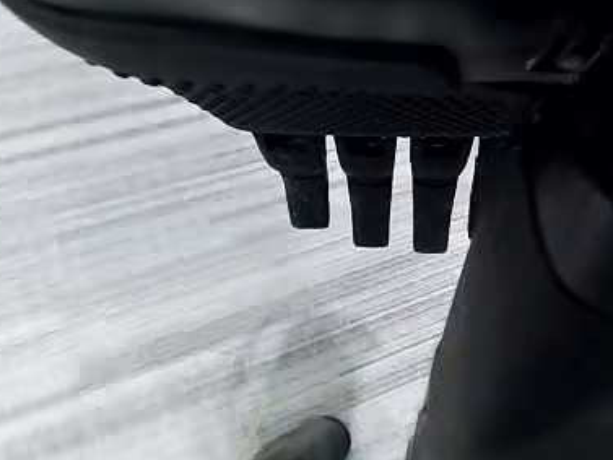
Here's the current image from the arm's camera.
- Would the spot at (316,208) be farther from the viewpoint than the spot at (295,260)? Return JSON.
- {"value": false}
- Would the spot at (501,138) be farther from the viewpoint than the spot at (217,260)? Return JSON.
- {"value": false}
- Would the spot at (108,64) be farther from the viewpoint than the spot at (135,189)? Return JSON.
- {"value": false}
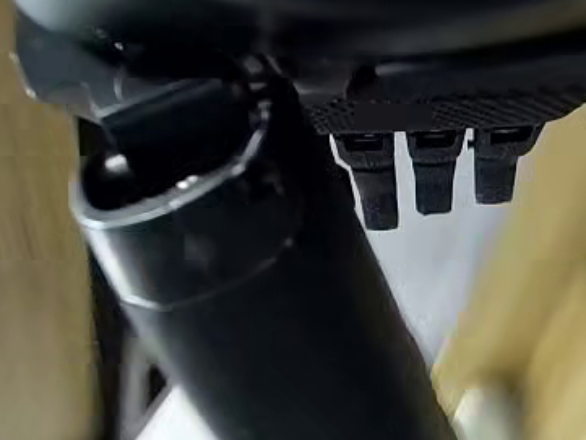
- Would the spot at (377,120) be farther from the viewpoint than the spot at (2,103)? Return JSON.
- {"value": false}
